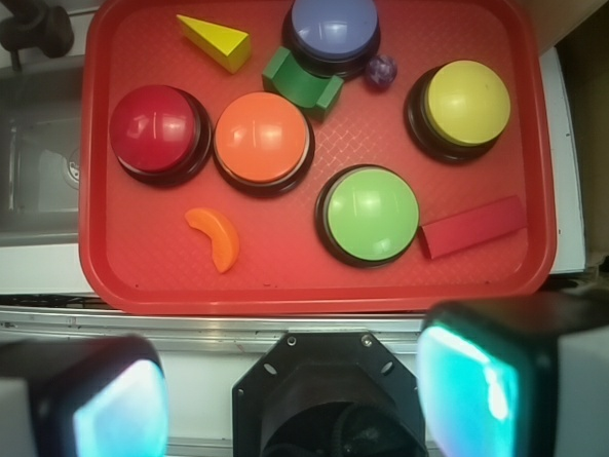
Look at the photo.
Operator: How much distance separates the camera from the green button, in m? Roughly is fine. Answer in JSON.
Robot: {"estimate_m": 0.26}
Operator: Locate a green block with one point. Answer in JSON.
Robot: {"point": [304, 80]}
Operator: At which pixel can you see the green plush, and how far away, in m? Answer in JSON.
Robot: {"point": null, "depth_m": null}
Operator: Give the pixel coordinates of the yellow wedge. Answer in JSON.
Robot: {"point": [218, 41]}
